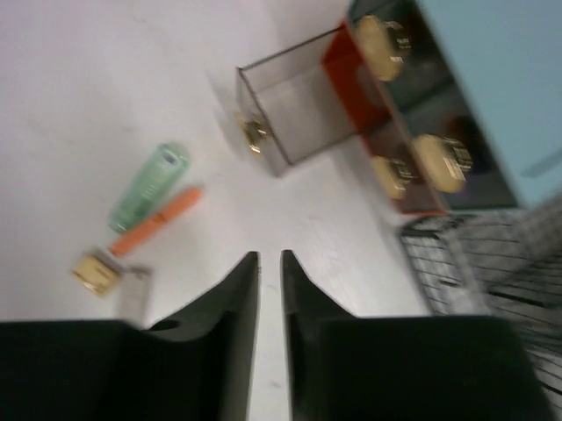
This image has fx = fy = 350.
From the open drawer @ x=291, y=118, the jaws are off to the left as seen in the photo.
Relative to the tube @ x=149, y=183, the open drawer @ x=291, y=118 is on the right in the image.
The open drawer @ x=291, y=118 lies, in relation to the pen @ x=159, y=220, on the right side of it in the image.
